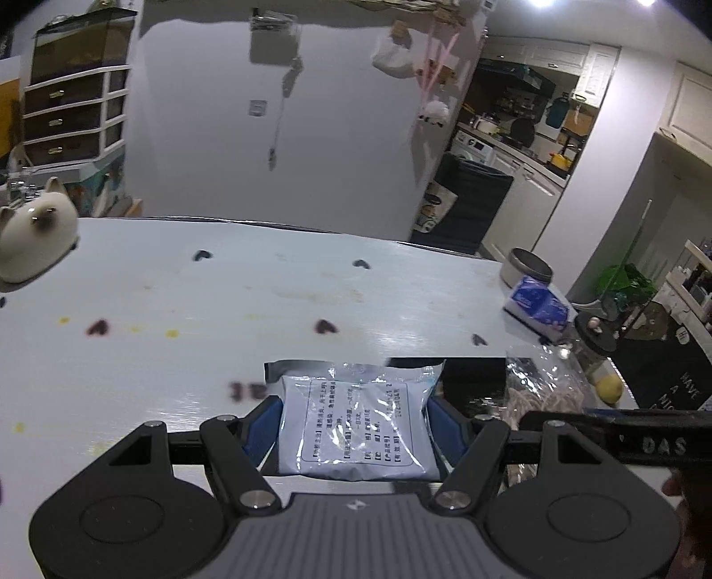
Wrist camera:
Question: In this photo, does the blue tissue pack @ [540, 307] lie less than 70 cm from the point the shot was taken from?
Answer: yep

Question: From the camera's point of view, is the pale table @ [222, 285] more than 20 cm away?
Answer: yep

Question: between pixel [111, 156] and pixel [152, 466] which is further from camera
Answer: pixel [111, 156]

